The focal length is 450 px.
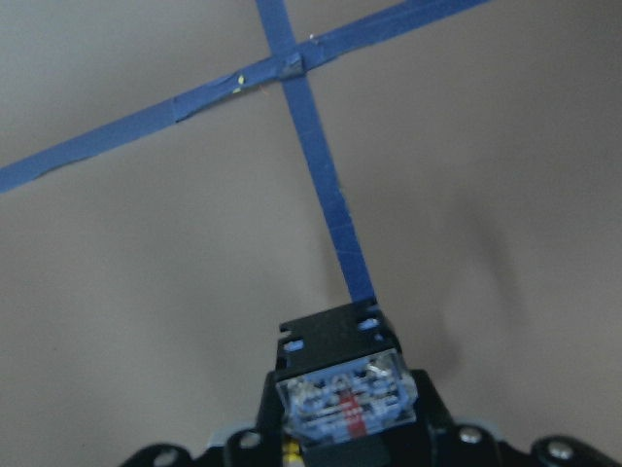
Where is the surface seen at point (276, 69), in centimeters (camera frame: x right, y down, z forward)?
(-1.3, -6.1, 16.7)

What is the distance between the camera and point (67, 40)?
0.18 metres

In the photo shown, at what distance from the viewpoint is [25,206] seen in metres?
0.20

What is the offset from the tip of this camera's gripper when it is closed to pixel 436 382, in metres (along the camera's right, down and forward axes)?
(0.038, 0.002, 0.022)

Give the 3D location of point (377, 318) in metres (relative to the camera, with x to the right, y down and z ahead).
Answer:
(0.020, 0.026, 0.139)

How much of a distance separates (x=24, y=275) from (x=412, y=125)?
0.18 m

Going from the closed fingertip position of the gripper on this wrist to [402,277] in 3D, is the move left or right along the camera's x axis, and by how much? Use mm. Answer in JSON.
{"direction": "right", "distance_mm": 23}

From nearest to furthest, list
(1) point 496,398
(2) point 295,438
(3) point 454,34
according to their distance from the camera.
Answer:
(2) point 295,438
(3) point 454,34
(1) point 496,398

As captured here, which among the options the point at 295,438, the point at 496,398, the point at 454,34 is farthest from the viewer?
the point at 496,398

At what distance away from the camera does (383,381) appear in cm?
12.0

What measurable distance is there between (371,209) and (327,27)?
0.07 m

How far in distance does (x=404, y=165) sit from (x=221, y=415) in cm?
13.7

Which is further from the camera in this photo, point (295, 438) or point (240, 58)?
point (240, 58)

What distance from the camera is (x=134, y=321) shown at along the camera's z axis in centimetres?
20.2

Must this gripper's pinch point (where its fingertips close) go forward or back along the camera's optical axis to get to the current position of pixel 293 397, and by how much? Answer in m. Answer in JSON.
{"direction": "back", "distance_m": 0.040}

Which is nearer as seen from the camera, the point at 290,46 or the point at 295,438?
the point at 295,438

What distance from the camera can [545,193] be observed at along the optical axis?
0.16 metres

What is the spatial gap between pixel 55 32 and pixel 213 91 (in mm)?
70

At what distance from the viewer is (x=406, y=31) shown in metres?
0.16

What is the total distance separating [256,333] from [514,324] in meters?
0.10

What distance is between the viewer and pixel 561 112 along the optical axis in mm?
153

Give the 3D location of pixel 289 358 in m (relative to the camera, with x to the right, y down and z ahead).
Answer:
(-0.007, 0.035, 0.128)

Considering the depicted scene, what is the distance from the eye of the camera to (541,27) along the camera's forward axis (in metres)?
0.15

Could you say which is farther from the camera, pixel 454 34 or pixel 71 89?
pixel 71 89

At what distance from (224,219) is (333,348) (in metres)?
0.08

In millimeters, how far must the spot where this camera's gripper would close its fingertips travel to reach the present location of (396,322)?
37

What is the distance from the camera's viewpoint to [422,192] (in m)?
0.17
